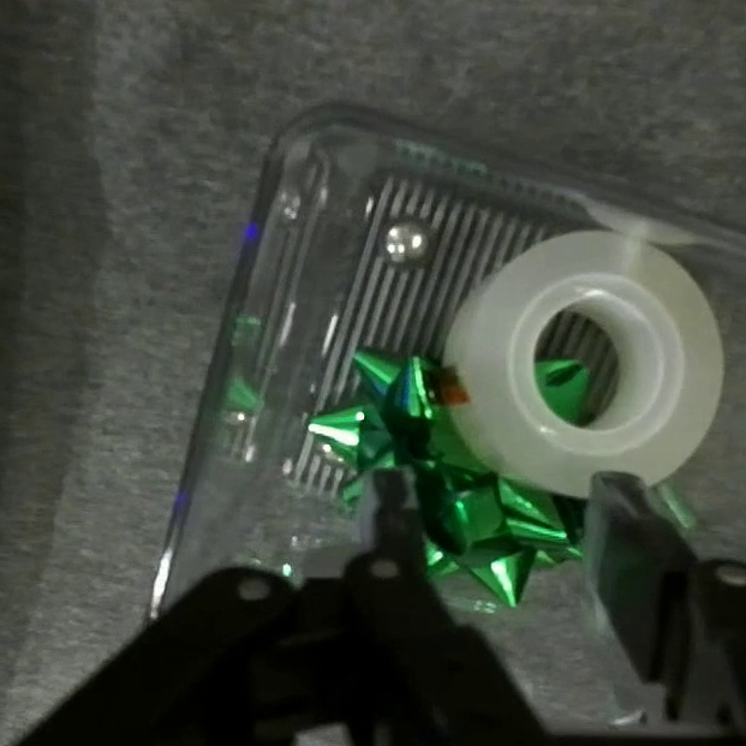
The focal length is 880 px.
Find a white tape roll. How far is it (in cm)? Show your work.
Position in the image: (670, 385)
Opposite edges: (543, 488), (635, 214)
Size in the image = √((635 - 543)² + (488 - 214)²) = 289 px
True size ≈ 6.4 cm
Distance from the camera = focal length × true size / size in the image = 880 × 6.4 / 289 = 19.5 cm
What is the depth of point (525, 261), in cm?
18.2
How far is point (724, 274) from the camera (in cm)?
19.7
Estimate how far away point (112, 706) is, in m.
0.095
